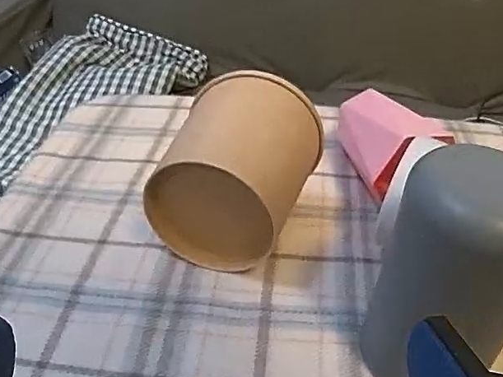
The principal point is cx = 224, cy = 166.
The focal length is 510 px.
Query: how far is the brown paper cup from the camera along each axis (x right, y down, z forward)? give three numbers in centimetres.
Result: (0.6, 0.9, 25.1)
